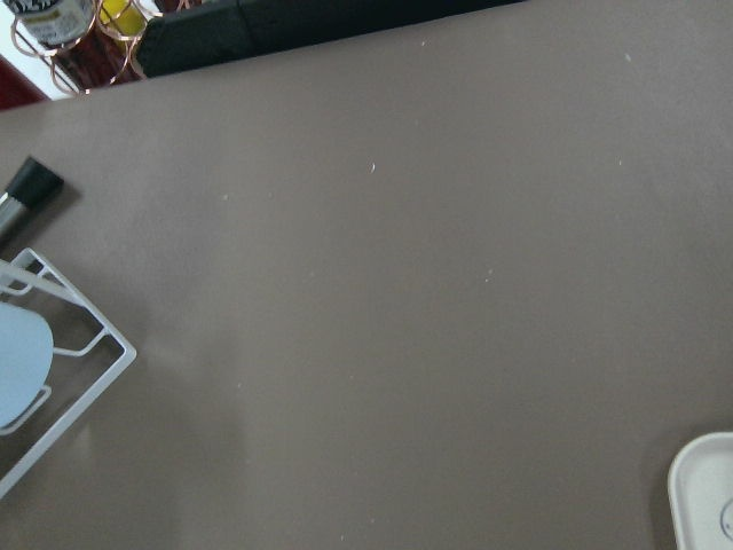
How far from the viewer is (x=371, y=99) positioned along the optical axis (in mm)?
434

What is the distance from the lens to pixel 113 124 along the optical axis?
18.20 inches

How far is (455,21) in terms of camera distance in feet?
1.471

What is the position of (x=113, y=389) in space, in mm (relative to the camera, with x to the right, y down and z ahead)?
(-182, 80, 384)

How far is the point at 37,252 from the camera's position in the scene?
42.9cm

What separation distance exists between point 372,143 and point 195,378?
8.73 inches

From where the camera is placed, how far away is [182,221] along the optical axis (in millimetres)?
420

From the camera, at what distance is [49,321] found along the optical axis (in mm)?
408

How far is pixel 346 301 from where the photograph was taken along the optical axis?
1.249 feet

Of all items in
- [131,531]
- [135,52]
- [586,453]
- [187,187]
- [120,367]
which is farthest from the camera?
[135,52]

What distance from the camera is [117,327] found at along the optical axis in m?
0.399

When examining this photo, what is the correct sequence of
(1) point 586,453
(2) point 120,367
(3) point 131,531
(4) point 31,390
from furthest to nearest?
1. (2) point 120,367
2. (3) point 131,531
3. (1) point 586,453
4. (4) point 31,390

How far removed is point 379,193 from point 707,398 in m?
0.257

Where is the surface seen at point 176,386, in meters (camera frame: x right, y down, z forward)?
(-0.135, 0.077, 0.378)

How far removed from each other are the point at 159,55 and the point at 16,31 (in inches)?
6.81

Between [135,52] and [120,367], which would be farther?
[135,52]

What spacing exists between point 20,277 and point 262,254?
16.8 cm

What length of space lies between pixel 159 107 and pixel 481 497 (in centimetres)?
40.1

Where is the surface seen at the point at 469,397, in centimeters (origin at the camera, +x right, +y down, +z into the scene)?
(6.7, 7.8, 34.9)

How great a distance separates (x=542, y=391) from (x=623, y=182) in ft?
0.534

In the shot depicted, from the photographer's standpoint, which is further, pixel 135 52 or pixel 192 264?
pixel 135 52

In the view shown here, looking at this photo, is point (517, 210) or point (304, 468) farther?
point (517, 210)

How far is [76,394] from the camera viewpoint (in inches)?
15.16
